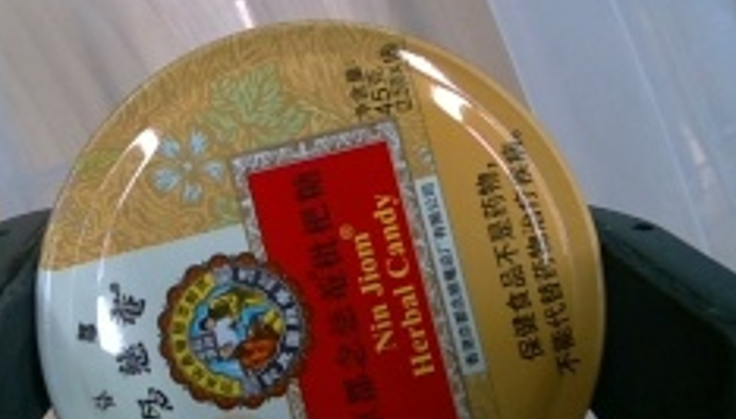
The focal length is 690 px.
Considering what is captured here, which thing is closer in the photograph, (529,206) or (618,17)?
(529,206)

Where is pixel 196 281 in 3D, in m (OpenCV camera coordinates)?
(-0.019, 0.008, 0.075)

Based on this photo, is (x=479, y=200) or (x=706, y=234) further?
(x=706, y=234)

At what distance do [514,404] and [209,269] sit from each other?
3.8 centimetres

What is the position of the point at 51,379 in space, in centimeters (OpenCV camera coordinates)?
(-3.5, 1.9, 7.2)

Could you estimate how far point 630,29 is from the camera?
0.322 m

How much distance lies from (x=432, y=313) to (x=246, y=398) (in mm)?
23

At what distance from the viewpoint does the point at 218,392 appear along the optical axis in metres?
0.076

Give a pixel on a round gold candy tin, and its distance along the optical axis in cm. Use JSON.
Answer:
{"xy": [319, 300], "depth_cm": 7.8}

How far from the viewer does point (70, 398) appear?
0.238ft

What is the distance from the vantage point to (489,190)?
0.082 meters

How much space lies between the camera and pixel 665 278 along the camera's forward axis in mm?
80

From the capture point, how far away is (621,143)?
31.4 centimetres

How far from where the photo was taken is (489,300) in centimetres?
8.2

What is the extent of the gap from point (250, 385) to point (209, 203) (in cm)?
2.1

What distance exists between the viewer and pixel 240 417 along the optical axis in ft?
0.250

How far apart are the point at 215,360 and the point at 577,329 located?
4.2cm
